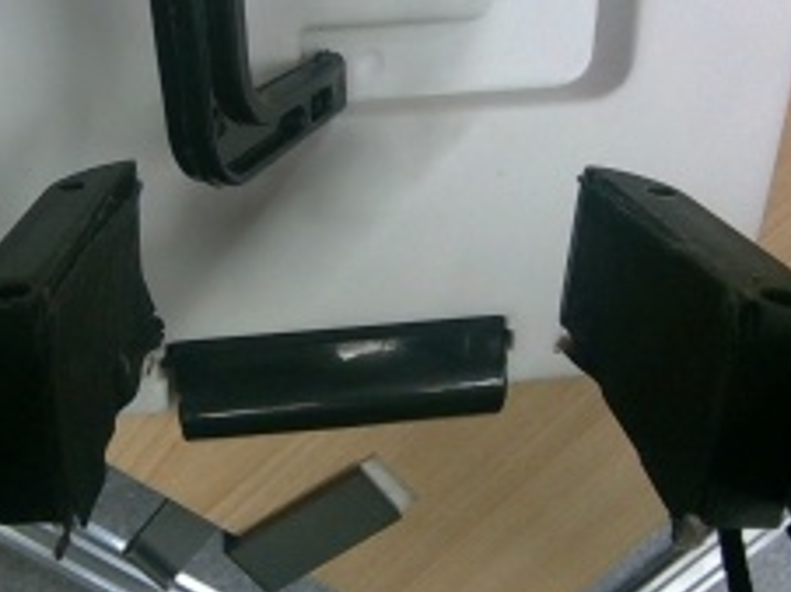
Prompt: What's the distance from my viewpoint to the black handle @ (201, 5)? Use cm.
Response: Close to 8.6 cm.

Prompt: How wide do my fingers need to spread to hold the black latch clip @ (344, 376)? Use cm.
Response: Something like 1.9 cm.

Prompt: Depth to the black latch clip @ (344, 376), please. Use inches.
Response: Depth: 5.9 in.

